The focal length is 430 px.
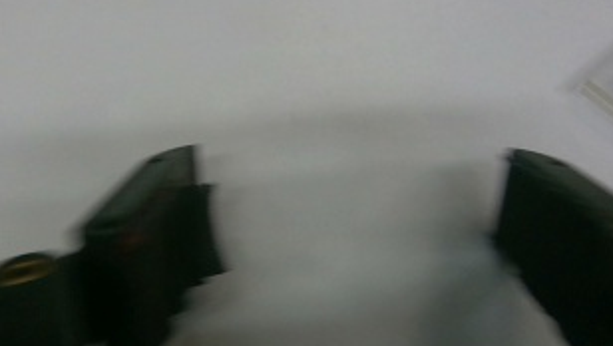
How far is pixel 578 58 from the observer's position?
0.481 ft

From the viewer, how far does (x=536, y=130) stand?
13.5 centimetres

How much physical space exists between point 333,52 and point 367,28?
0.016 metres

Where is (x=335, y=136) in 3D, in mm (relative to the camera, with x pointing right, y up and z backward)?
(9, 11, -132)

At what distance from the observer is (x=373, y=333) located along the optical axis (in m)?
0.111

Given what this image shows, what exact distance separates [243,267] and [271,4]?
0.097m

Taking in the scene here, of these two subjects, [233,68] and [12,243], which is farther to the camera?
[233,68]

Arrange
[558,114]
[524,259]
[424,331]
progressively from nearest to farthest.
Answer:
1. [524,259]
2. [424,331]
3. [558,114]

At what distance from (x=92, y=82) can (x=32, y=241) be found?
0.052 metres

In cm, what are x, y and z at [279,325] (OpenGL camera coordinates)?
(-0.7, -3.9, -11.1)

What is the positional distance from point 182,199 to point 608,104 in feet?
0.454

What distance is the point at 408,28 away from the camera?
0.150 meters

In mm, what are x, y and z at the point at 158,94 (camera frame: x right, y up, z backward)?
(-47, 25, -136)

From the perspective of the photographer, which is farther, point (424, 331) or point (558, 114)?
point (558, 114)

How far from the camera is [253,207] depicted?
118 millimetres

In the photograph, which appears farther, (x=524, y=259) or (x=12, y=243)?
(x=12, y=243)

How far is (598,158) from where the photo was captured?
0.435 ft

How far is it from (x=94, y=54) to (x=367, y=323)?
12.0 cm

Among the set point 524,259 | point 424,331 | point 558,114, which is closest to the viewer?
point 524,259

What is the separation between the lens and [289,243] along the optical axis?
0.391 ft

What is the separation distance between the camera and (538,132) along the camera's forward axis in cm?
13.5

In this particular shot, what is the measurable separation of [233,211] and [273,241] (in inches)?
0.67

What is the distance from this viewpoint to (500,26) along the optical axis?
0.151 metres
